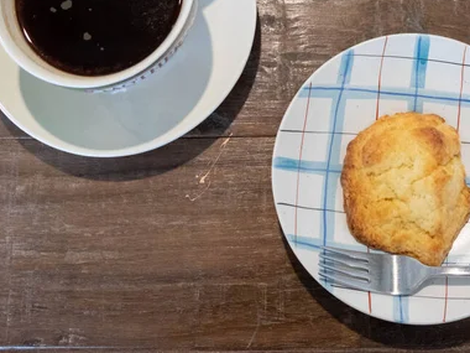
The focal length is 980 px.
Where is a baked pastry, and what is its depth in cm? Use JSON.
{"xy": [407, 186], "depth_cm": 53.5}
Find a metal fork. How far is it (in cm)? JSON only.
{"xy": [418, 274], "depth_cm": 53.1}
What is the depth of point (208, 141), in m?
0.577
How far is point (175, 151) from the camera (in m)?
0.576
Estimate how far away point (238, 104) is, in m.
0.581
